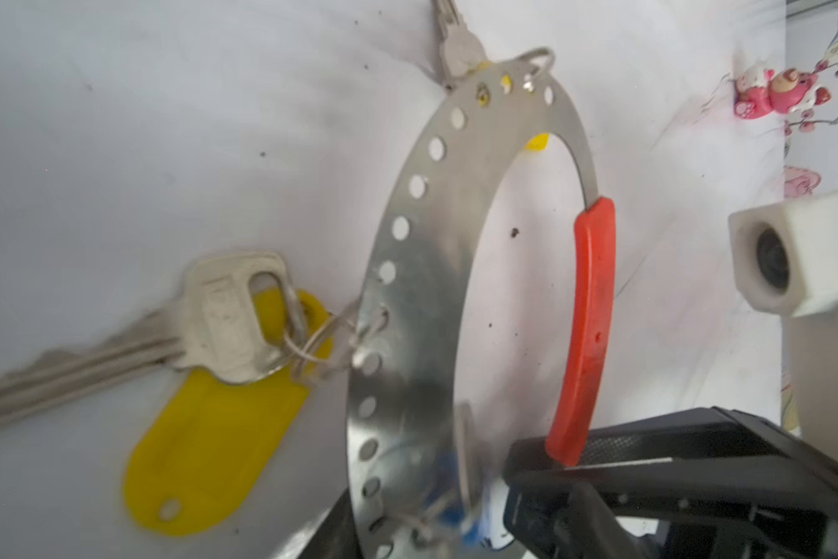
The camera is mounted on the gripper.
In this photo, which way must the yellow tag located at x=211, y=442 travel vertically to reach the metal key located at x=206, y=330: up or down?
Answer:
Up
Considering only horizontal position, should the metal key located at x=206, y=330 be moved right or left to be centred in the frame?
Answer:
Right
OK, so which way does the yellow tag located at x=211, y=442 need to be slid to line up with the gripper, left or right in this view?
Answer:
Right
